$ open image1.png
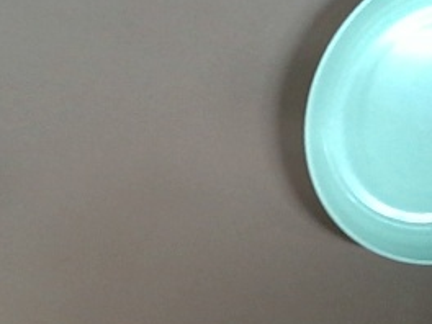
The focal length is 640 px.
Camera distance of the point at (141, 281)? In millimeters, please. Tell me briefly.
443 mm from the camera.
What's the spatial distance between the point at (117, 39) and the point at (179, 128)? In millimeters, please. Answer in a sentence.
It comes to 67 mm.
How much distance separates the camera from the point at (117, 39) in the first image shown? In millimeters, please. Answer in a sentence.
The point at (117, 39) in the first image shown sits about 399 mm away.
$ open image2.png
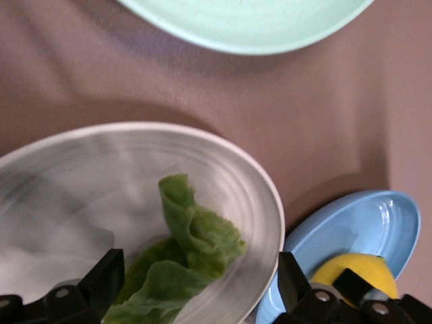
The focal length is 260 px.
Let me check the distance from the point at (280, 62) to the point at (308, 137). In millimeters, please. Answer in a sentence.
My estimate is 62 mm.
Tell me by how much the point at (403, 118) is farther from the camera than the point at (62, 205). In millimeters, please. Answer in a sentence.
That's about 93 mm.
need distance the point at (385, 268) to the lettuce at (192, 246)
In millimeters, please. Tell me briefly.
Around 187 mm.
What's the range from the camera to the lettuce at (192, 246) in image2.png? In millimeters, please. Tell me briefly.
About 155 mm from the camera.
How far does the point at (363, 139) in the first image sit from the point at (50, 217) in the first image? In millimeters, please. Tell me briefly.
About 215 mm.
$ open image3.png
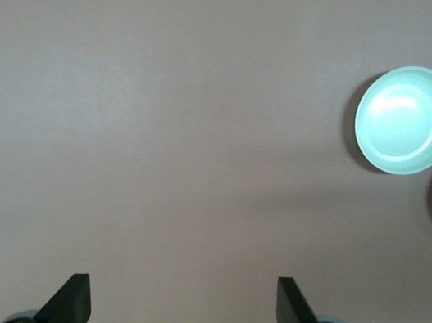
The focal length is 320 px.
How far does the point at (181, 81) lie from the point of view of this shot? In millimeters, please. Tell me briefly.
Maybe 595 mm.
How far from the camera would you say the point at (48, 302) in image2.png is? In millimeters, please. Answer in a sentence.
The point at (48, 302) in image2.png sits about 100 mm away.
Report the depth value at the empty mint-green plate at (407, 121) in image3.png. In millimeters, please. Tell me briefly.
Somewhere near 627 mm.
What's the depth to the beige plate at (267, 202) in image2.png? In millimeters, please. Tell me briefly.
Close to 174 mm.
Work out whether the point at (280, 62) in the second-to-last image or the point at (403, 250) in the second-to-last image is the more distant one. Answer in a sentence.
My answer is the point at (403, 250) in the second-to-last image.
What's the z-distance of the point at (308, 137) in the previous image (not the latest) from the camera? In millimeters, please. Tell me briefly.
191 mm or so.
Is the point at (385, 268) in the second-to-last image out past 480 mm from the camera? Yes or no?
no
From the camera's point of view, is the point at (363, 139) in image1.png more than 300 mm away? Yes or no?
yes
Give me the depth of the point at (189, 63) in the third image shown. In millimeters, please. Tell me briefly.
592 mm.
